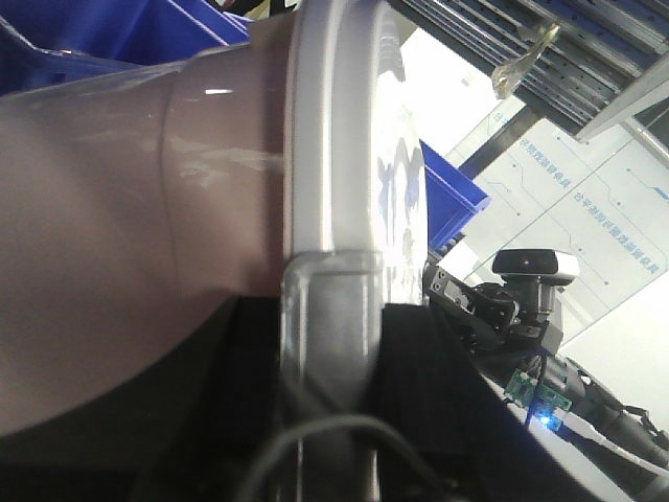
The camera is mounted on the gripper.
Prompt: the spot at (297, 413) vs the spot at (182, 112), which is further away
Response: the spot at (182, 112)

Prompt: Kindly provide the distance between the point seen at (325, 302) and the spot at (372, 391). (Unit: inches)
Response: approximately 0.7 in

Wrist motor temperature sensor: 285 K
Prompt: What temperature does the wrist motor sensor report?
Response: 285 K

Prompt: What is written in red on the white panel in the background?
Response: The writing on the white panel is blue, not red.

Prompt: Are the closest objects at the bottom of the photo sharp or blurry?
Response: Blurry

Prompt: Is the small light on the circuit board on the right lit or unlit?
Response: Lit

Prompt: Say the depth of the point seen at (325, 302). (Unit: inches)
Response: approximately 3.8 in

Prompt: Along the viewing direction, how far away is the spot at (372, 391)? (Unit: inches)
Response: approximately 3.8 in

